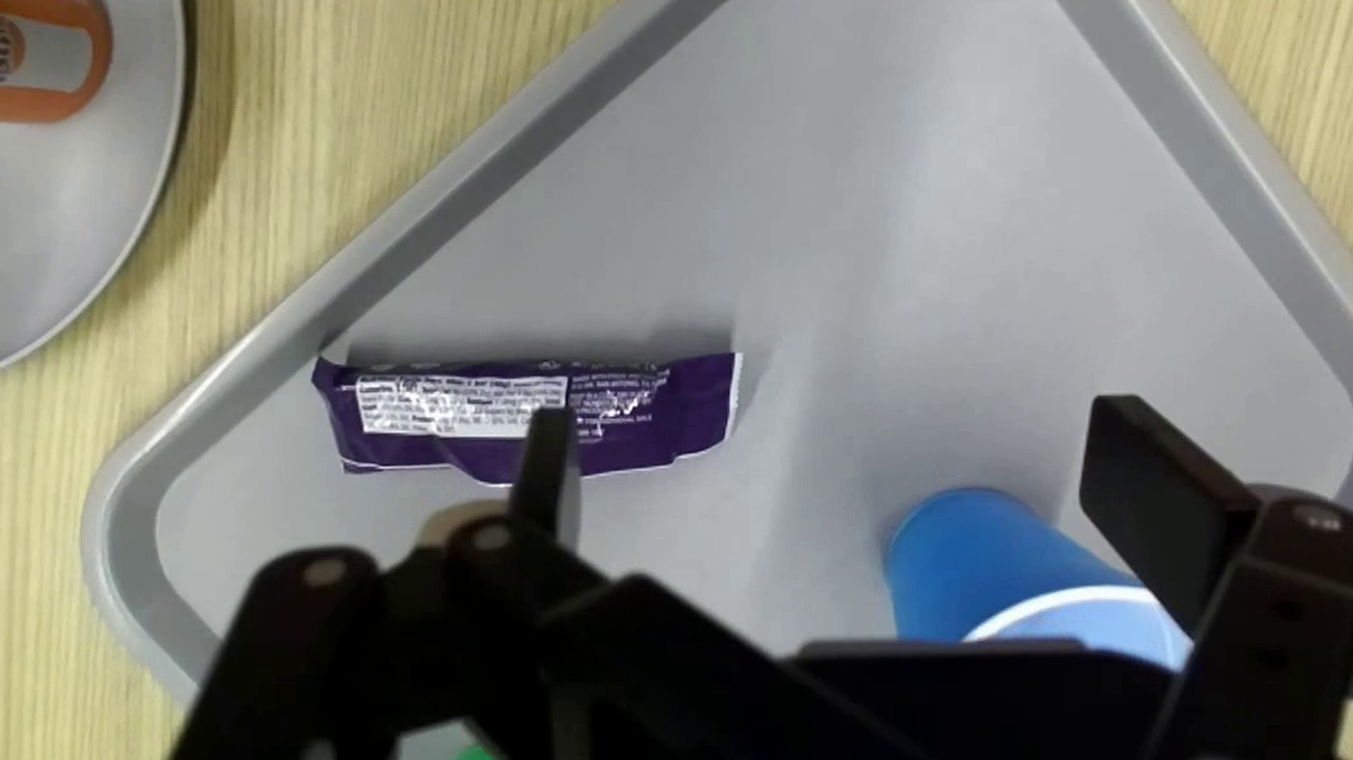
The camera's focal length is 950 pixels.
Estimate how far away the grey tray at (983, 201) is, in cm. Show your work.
Actual size ≈ 36.9 cm
Opposite edges: (203, 373), (1291, 171)
Apparent size = √((1291 − 203)² + (373 − 171)²) = 1107 px
Distance = focal length × actual size / apparent size = 950 × 36.9 / 1107 = 31.7 cm
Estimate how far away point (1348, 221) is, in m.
0.314
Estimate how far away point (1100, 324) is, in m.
0.325
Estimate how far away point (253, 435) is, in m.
0.347
